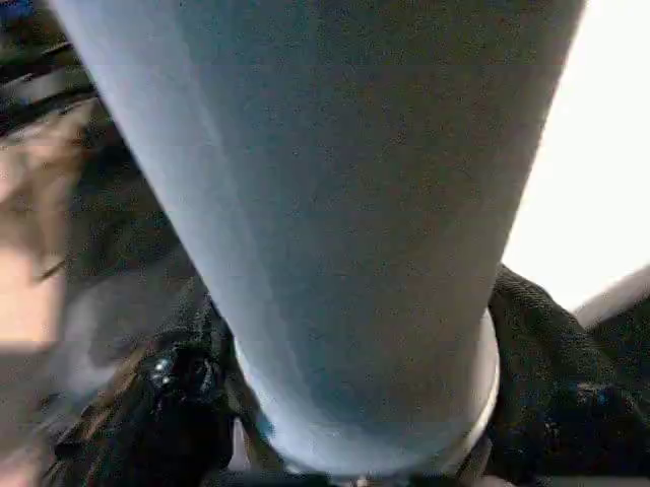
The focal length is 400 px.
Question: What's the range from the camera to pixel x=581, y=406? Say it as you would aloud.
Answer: six centimetres

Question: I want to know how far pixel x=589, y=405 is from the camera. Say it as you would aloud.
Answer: six centimetres

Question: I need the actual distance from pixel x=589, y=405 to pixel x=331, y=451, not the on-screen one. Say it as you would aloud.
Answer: five centimetres

